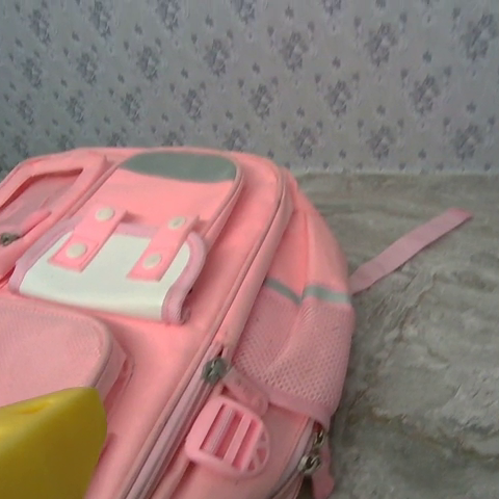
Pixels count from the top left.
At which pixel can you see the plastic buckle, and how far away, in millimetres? (231, 437), 200 mm
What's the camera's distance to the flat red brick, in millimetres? I can't tell, because I don't see any flat red brick.
